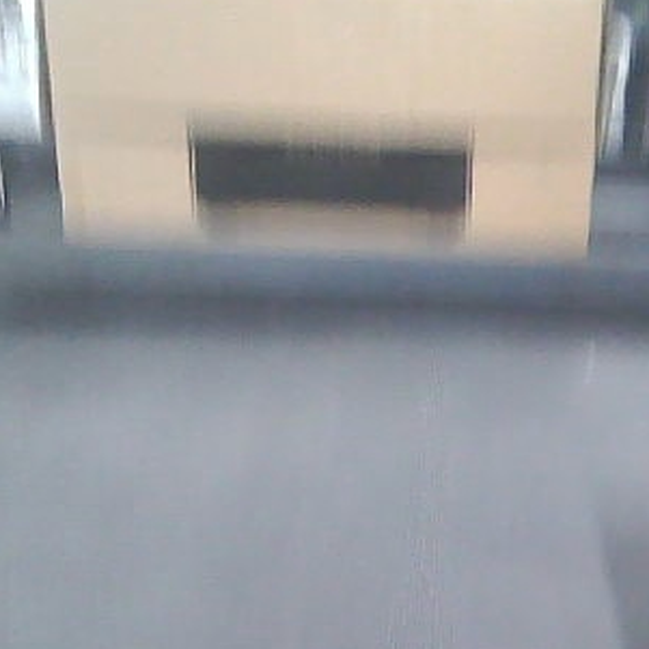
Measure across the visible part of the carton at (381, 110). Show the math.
Actual size ≈ 44.5 cm
Edges: (52, 109), (595, 112)
Size in the image = sqrt((595 - 52)^2 + (112 - 109)^2) = 543 px
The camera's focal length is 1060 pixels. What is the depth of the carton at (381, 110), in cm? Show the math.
Depth = focal length * actual size / size in the image = 1060 * 44.5 / 543 = 86.9 cm
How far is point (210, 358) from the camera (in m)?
0.88
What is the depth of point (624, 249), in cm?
95.0
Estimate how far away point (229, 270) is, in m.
0.91
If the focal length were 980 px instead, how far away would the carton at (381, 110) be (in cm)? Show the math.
Depth = focal length * actual size / size in the image = 980 * 44.5 / 543 = 80.3 cm
